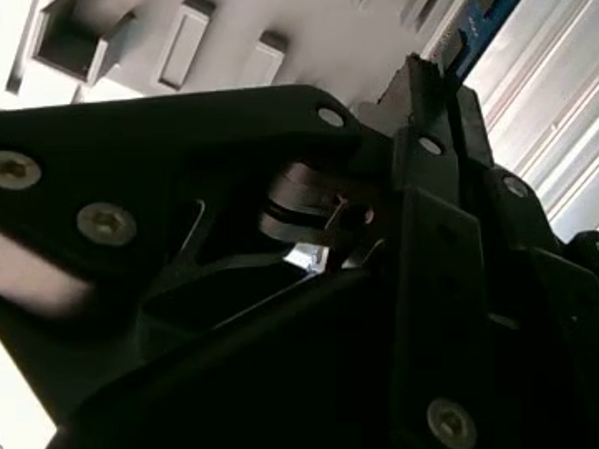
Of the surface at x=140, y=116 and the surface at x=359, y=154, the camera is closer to the surface at x=140, y=116.
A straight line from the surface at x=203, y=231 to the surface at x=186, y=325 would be 1.6 cm long.
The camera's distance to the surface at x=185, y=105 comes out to 10.3 cm.
